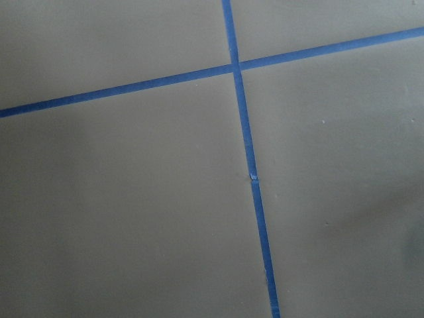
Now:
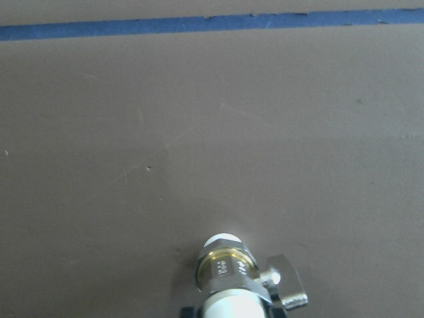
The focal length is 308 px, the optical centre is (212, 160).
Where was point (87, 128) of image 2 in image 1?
[373, 100]
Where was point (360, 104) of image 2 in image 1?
out of view
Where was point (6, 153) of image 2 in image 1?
[323, 121]
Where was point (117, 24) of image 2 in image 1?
[389, 36]
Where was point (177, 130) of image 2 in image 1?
out of view
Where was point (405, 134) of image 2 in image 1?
out of view
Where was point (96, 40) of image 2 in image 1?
[376, 47]
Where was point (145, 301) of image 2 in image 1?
[414, 206]
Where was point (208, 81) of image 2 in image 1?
out of view
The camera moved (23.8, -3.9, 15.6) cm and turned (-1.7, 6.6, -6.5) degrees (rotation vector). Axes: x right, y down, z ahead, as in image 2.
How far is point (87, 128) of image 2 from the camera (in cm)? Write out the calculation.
Same point in image 1: (373, 100)
Lens distortion: small
Without the rotation = (373, 100) rotated by (1.7, -6.6, 6.5) degrees = (337, 110)
Disparity in x = 337 - 87 = 250 px
Pixels from centre = 337 - 212 = 125 px
Depth = (focal length * move right - pixels from centre * move ahead) / disparity = (308 * 23.8 - 125 * 15.6) / 250 = (7330.4 - 1950) / 250 = 5380.4 / 250 = 21.5 cm
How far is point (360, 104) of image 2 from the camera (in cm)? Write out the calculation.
Same point in image 1: out of view, so can't triangulate
Depth by eye ≈ 21.6 cm
